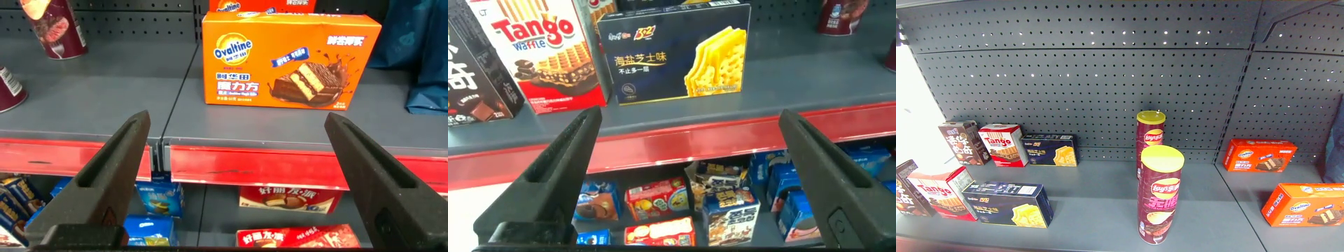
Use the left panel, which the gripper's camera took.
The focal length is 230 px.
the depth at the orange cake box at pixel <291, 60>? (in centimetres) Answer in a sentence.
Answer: Along the camera's viewing axis, the orange cake box at pixel <291, 60> is 24.8 centimetres out.
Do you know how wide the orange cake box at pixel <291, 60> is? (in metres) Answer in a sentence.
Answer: A grasp on the orange cake box at pixel <291, 60> requires a jaw opening of about 0.104 metres.
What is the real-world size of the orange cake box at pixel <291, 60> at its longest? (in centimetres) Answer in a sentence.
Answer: The object referred to as the orange cake box at pixel <291, 60> is roughly 17.4 centimetres long.
